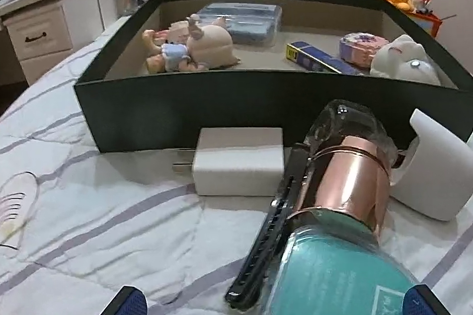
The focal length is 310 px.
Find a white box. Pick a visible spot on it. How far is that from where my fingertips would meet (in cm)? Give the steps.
Where the fingertips would meet: at (271, 280), depth: about 13.1 cm
White box: at (235, 160), depth: about 16.6 cm
Ahead = object depth - fingertip depth = 16.6 - 13.1 = 3.5 cm
Right of the fingertips: about -1.9 cm
Down from the fingertips: about -5.6 cm
Total distance = sqrt(ahead^2 + right^2 + down^2) = sqrt(3.5^2 + (-1.9)^2 + (-5.6)^2) = 6.9 cm
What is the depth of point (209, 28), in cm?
22.9
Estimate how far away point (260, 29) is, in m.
0.288
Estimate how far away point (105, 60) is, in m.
0.187
